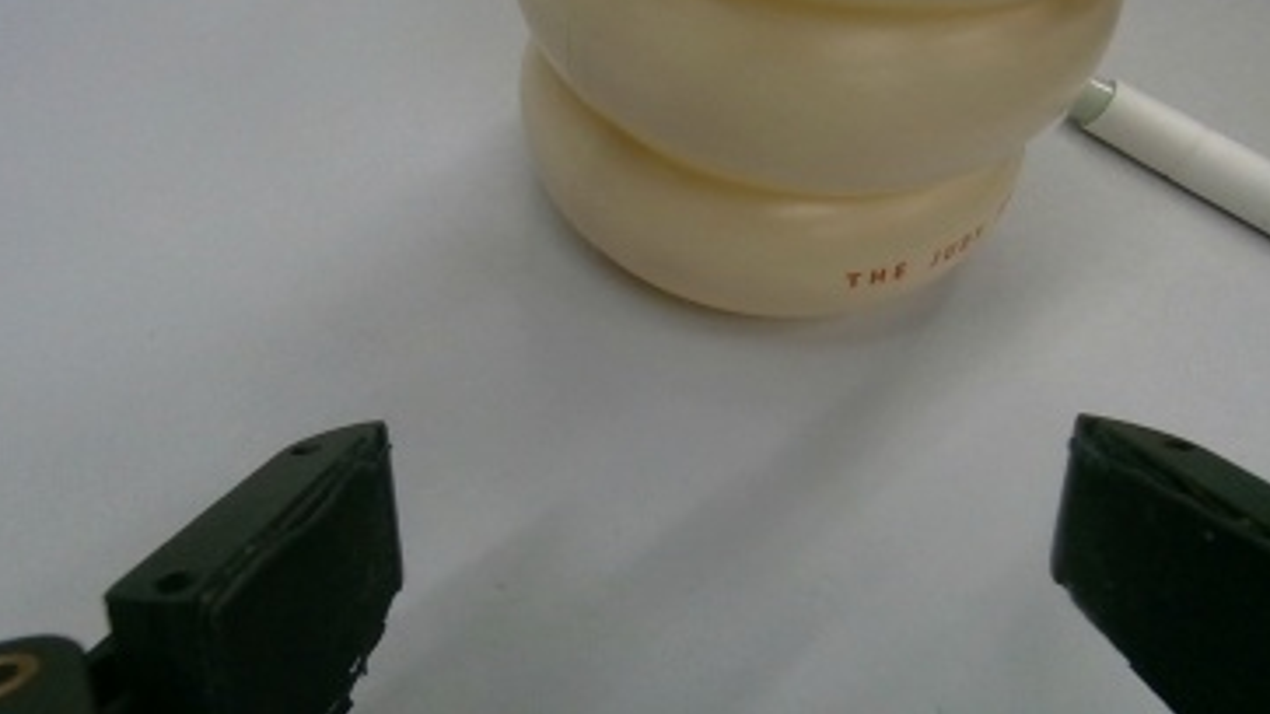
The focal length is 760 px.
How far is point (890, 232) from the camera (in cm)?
12.9
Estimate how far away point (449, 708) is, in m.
0.116
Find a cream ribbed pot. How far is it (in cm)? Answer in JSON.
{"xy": [816, 148], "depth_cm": 10.8}
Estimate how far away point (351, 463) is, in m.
0.082
